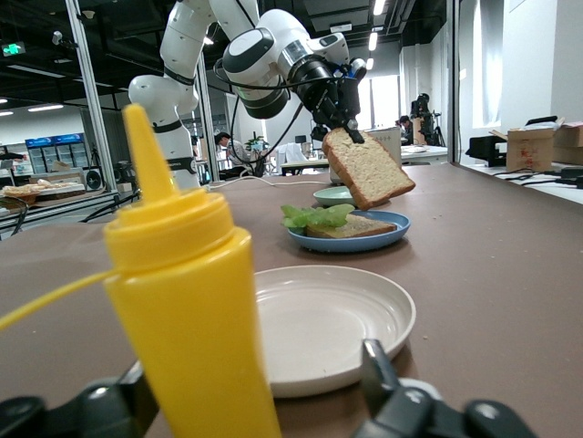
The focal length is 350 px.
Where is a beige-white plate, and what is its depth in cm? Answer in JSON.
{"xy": [319, 310], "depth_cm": 33.0}
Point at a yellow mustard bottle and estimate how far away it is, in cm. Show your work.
Position in the image: (180, 287)
Endpoints: (105, 285), (252, 263)
Apparent span = √((252 - 105)² + (285 - 263)²) = 149 px
Actual span ≈ 5.0 cm
Depth = focal length × actual span / apparent span = 350 × 5.0 / 149 = 11.7 cm
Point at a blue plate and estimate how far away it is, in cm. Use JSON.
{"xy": [369, 242], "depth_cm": 49.0}
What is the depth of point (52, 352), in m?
0.311
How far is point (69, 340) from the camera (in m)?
0.331
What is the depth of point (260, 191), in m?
1.243
